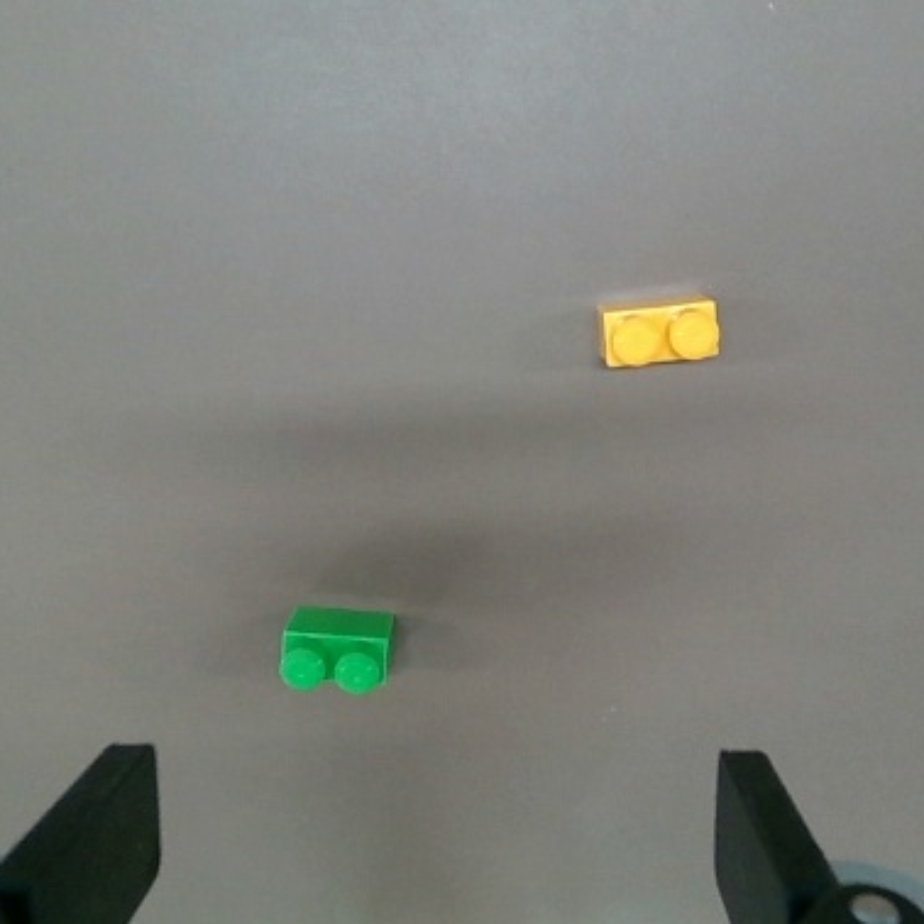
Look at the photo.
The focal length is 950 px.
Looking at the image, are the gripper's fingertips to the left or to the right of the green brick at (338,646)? Right.
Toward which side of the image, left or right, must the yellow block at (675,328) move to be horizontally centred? Left.
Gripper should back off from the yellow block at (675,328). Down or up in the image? Down.
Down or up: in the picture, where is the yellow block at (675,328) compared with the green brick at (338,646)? Up.
